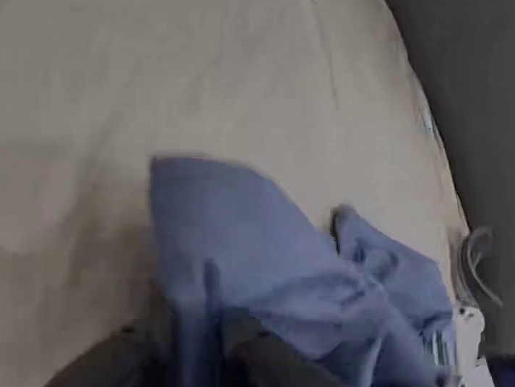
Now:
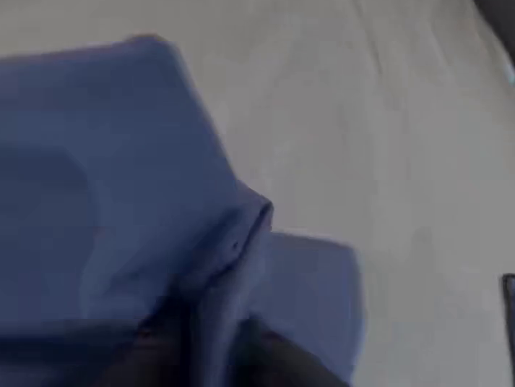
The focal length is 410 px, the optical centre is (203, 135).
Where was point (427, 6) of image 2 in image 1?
[370, 48]
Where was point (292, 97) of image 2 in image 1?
[279, 106]
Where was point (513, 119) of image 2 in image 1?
[423, 153]
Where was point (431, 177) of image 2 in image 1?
[361, 184]
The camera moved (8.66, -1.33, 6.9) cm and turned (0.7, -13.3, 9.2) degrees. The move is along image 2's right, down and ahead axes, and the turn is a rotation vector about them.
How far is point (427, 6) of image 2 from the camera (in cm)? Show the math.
Same point in image 1: (370, 48)
Lens distortion: too large to triangulate
Depth ≈ 56.1 cm
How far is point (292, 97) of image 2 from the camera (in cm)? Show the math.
Same point in image 1: (279, 106)
Lens distortion: small
Corrected for the turn = (279, 106) rotated by (-0.7, 13.3, -9.2) degrees = (377, 88)
Parallax in x = 377 - 292 = 85 px
Pixels from centre = 377 - 203 = 174 px
Depth = (focal length · move right - pixels from centre · move ahead) / parallax = (410 · 8.66 - 174 · 6.9) / 85 = (3550.6 - 1200.6) / 85 = 2350 / 85 = 27.6 cm
